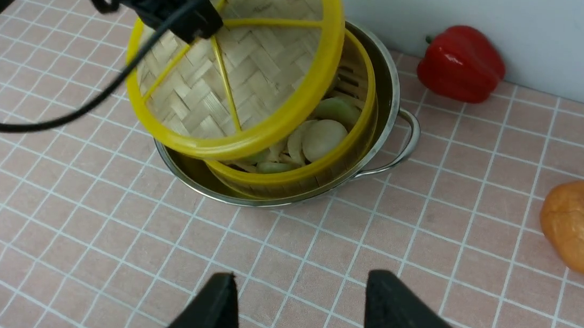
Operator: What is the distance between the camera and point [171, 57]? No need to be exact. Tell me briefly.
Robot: Point [171, 57] sits about 47 centimeters away.
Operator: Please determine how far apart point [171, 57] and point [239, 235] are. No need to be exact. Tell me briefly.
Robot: About 20 centimeters.
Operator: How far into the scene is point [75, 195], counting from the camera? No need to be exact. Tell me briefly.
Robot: 60 centimeters.
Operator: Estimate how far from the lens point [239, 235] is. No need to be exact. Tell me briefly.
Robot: Around 54 centimeters.
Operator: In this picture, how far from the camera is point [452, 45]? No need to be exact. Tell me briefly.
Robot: Roughly 55 centimeters from the viewpoint.
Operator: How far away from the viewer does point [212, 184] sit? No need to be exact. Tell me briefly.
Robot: Roughly 53 centimeters from the viewpoint.
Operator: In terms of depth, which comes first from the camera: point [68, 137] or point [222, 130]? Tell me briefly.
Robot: Point [222, 130] is closest.
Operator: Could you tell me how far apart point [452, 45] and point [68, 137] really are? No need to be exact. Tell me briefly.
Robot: It comes to 50 centimeters.
